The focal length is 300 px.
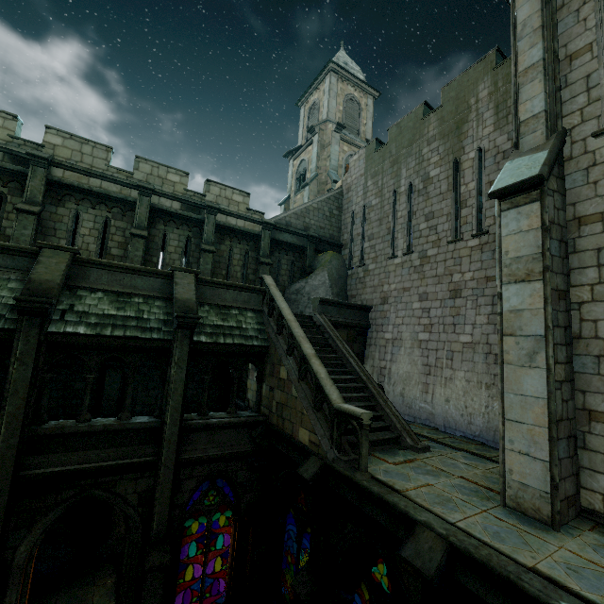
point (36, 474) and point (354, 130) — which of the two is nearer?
point (36, 474)

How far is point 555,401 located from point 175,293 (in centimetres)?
969

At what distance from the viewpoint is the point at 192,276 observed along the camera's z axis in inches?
414

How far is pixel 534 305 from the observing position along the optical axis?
18.2 ft

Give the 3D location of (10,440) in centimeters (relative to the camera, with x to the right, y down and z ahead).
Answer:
(-668, 317, 693)

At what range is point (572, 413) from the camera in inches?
219

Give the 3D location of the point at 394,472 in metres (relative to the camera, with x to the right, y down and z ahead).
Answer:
(2.03, 3.75, 6.65)

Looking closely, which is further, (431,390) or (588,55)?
(431,390)

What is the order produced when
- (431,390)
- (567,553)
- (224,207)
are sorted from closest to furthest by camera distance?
(567,553) < (431,390) < (224,207)

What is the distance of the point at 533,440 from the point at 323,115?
1071 inches

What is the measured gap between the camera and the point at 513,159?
6.58 meters

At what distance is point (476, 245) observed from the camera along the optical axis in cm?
1119

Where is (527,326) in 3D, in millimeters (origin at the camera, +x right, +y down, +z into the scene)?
(4175, 446, 5602)

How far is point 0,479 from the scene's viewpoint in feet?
22.3

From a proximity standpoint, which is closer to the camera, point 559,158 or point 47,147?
point 559,158

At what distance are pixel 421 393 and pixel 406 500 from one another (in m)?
6.64

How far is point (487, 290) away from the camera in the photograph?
10430mm

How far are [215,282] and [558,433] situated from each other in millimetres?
10106

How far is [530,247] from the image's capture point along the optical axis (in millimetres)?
5723

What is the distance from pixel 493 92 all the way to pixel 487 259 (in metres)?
6.50

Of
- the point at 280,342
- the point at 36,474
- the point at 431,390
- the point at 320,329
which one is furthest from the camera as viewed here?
the point at 320,329

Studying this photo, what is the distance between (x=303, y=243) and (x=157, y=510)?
518 inches

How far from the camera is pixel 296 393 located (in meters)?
8.81
